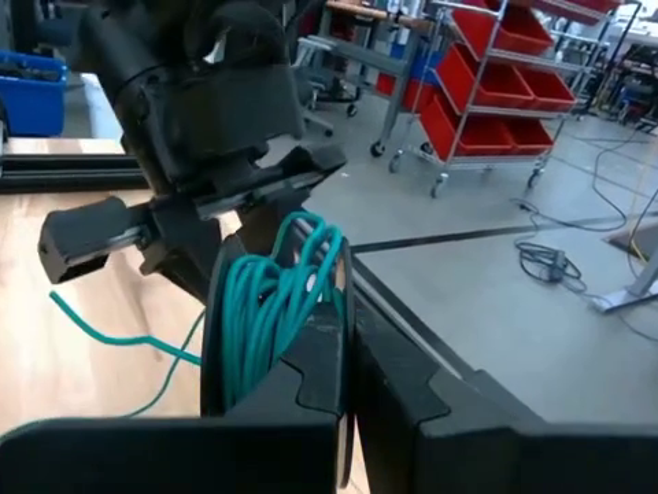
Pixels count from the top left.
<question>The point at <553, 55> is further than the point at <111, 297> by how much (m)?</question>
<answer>About 2.75 m further away.</answer>
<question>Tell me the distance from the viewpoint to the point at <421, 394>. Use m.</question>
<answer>Estimated at 0.06 m.</answer>
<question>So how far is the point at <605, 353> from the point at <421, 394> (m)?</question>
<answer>Estimated: 2.16 m.</answer>
